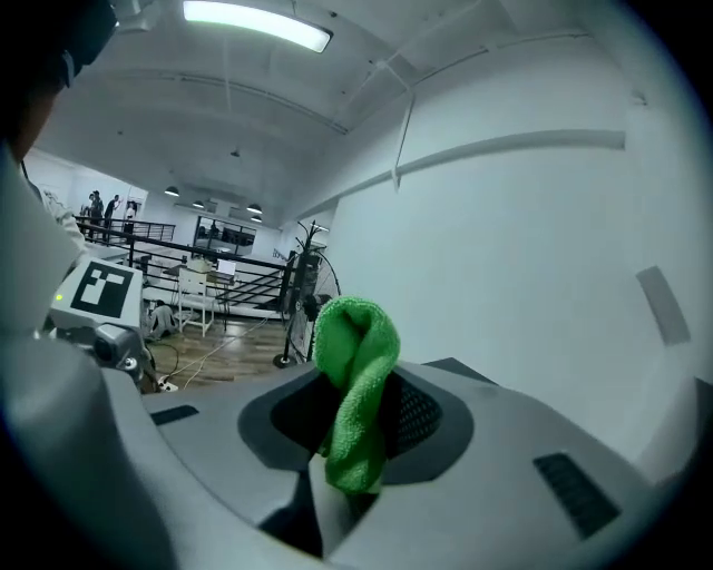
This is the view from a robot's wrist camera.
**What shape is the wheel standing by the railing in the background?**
The wheel is round.

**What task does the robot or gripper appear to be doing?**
Handling a cloth

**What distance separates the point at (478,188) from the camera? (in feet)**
about 2.1 ft

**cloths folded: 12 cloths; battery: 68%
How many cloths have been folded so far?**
12 cloths have been folded so far.

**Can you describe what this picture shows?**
A fisheye view shows a bright green cloth held up in front of the camera over a grey surface, with a white wall, a railing and people in the background of a large room.

